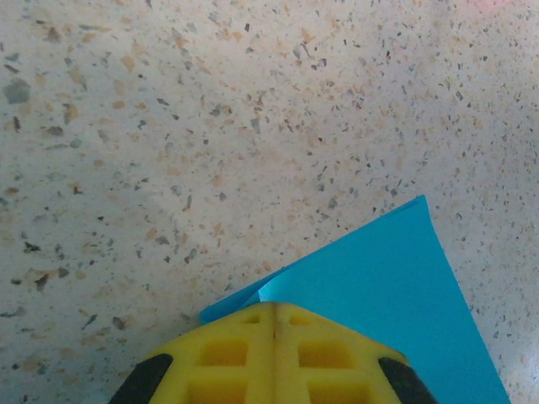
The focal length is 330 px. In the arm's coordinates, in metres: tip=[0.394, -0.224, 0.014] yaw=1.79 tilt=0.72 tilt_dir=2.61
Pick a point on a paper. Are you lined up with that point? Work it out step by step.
Paper: at (382, 281)
Spot straight below the gripper: (268, 318)
Gap right in the image: about 0.047 m
Gap up in the image: about 0.006 m
Image right, in the arm's axes = (cos(yaw), sin(yaw)) = (cos(1.79), sin(1.79)) = (-0.217, 0.976)
Image up, in the arm's axes = (-sin(yaw), cos(yaw)) = (-0.976, -0.217)
Move = gap right * image right + gap up * image up = 0.047 * (-0.217, 0.976) + 0.006 * (-0.976, -0.217) = (-0.016, 0.045) m
New position = tip + move = (0.394, -0.224) + (-0.016, 0.045) = (0.378, -0.179) m
Distance to move = sqrt((-0.016)^2 + 0.045^2) = 0.048 m
Lined up (within 0.02 m)? 0.048 >= 0.02, so no
